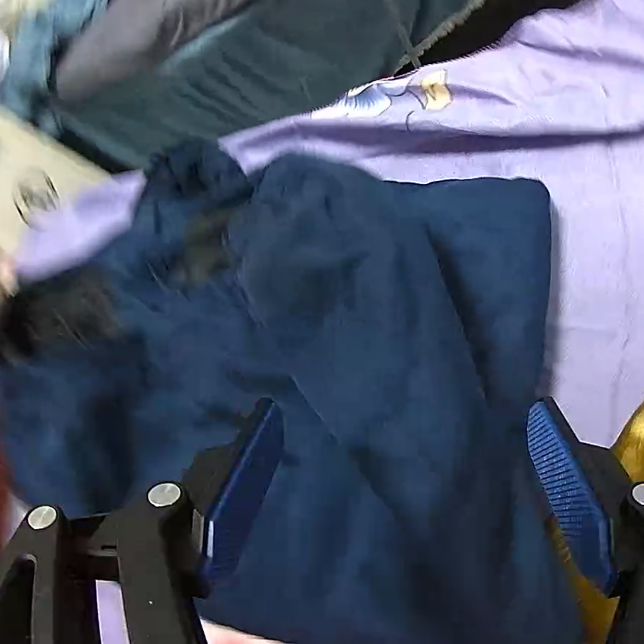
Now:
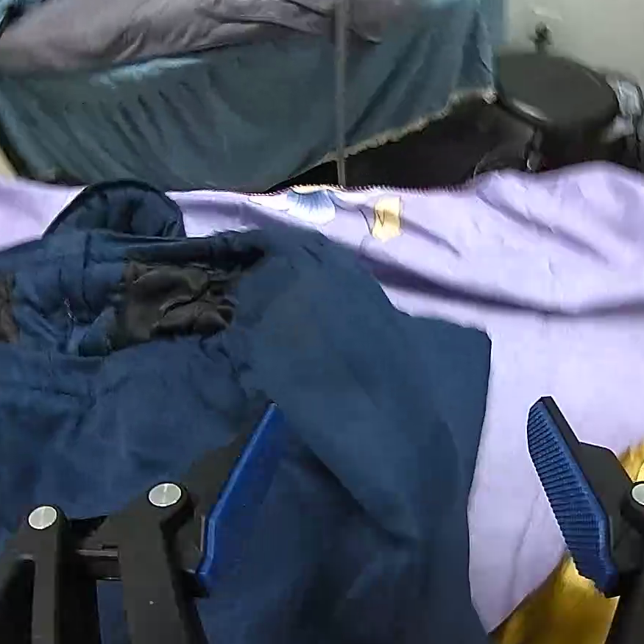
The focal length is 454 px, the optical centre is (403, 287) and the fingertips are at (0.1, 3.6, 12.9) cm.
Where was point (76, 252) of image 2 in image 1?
[148, 226]
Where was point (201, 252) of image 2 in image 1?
[241, 190]
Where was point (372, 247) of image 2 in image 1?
[420, 121]
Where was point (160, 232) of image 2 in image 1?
[217, 180]
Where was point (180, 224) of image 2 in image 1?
[234, 166]
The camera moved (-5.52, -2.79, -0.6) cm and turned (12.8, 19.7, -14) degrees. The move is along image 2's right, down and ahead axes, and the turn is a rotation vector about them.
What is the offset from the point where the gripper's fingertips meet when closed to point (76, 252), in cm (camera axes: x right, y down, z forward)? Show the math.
In image 1: (148, 226)
Lens distortion: too large to triangulate
Estimated depth ≈ 24.7 cm
Right of the camera ≈ -22.1 cm
Down from the camera ≈ -2.4 cm
Offset = (right, down, depth) − fingertips = (-22.1, -2.4, 24.7) − (0.1, 3.6, 12.9) = (-22.2, -6.0, 11.8) cm
Would closing now pinch that exact spot? no
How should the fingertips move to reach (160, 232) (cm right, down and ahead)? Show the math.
In image 1: (217, 180)
Lens distortion: too large to triangulate
Estimated depth ≈ 29.2 cm
Right of the camera ≈ -17.5 cm
Down from the camera ≈ -3.9 cm
Offset = (right, down, depth) − fingertips = (-17.5, -3.9, 29.2) − (0.1, 3.6, 12.9) = (-17.6, -7.5, 16.3) cm
Would closing now pinch that exact spot? no
